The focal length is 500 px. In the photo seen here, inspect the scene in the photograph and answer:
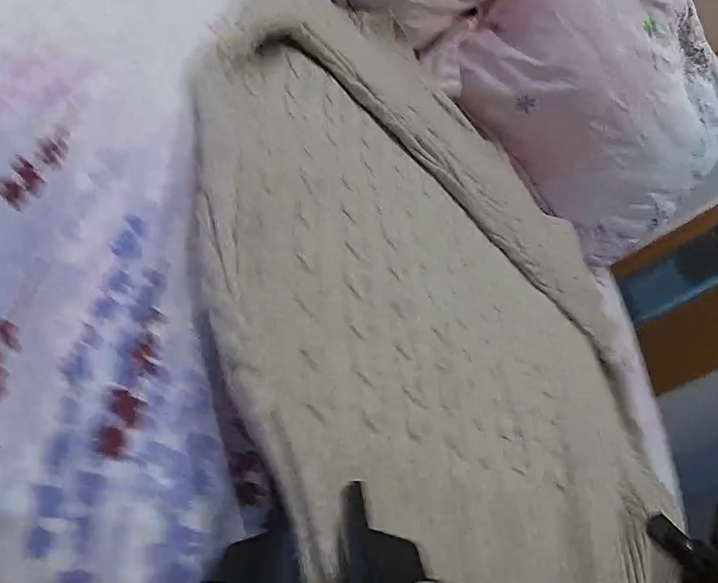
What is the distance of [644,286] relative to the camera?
1.976 meters

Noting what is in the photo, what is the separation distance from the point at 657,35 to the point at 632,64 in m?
0.076

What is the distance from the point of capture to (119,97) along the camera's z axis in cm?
16.3

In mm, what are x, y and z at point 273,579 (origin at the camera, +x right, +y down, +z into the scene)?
(-15, 51, 77)

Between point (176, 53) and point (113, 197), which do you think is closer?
point (113, 197)

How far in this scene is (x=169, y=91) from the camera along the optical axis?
0.187m

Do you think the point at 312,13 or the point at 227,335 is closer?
the point at 227,335

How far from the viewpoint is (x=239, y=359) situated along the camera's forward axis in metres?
0.129

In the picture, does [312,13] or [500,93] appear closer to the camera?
[312,13]

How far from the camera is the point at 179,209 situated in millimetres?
156

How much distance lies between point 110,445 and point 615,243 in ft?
2.478

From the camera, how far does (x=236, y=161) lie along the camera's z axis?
0.179 m

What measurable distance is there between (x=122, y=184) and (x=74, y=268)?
3.9 centimetres

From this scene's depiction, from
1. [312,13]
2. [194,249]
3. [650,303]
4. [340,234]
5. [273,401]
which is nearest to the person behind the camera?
[273,401]

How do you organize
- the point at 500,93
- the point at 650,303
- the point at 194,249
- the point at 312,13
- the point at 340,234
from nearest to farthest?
the point at 194,249
the point at 340,234
the point at 312,13
the point at 500,93
the point at 650,303

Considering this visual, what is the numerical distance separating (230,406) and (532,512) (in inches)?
6.36

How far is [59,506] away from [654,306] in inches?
92.71

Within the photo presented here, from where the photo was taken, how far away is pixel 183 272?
143mm

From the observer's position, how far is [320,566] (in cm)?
10.2

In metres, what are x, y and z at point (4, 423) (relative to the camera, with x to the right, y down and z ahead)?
(-0.075, 0.025, 0.083)

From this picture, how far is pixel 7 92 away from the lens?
0.408 ft

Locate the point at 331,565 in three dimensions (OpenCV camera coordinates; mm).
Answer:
(-6, 64, 104)

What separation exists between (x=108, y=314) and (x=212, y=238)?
4.3 centimetres
